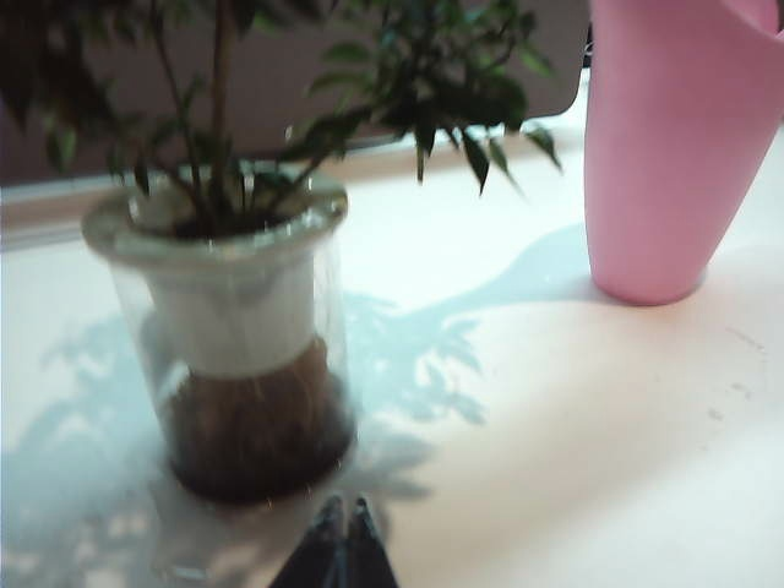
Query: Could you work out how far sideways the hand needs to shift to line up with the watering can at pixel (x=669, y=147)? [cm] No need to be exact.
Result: To be in line with the watering can at pixel (x=669, y=147), the fingertips should slide 17 cm to the right.
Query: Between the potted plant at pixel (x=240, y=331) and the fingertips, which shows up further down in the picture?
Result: The fingertips are further down in the picture.
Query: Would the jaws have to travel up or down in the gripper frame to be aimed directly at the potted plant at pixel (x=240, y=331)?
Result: To aim directly at the potted plant at pixel (x=240, y=331), the end effector must shift, in its own frame, down.
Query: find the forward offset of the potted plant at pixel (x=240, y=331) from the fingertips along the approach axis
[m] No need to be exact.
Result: The along-axis distance from the fingertips to the potted plant at pixel (x=240, y=331) works out to 0.13 m.
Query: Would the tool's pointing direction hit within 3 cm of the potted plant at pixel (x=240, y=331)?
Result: no
